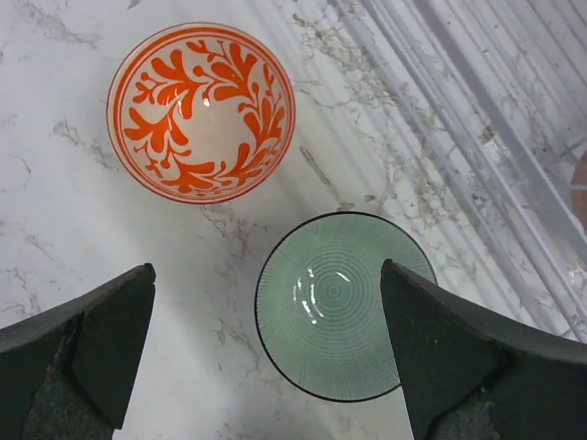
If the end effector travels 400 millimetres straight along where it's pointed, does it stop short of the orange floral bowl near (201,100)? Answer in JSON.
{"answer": false}
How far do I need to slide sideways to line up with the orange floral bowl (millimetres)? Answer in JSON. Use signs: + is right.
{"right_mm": -48}
